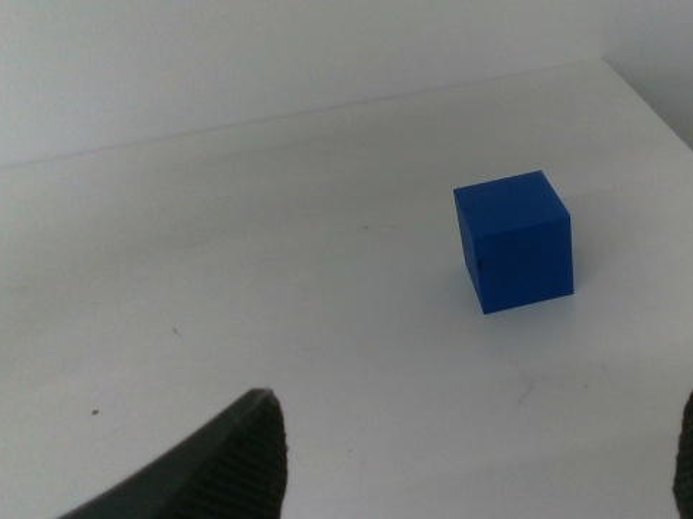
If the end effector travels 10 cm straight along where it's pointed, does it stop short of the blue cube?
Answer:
yes
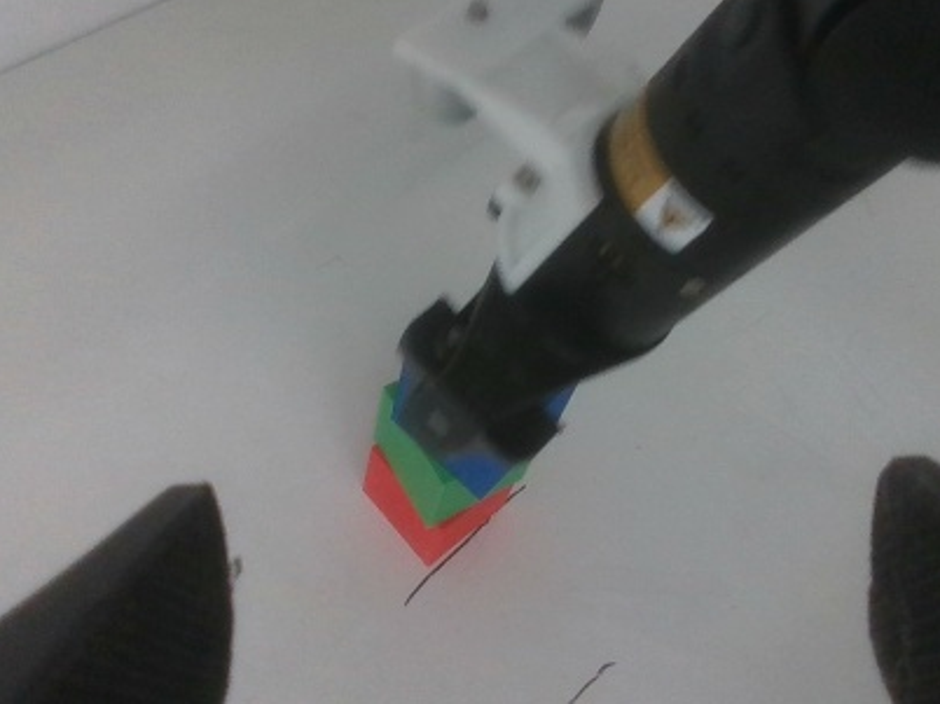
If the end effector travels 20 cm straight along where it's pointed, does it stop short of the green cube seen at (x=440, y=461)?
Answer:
yes
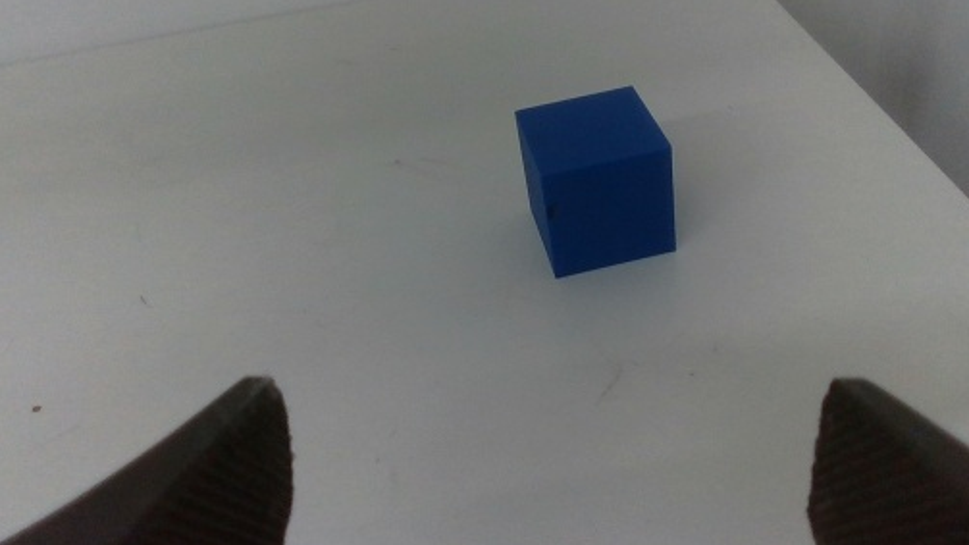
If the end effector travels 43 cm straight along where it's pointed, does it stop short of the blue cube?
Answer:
no
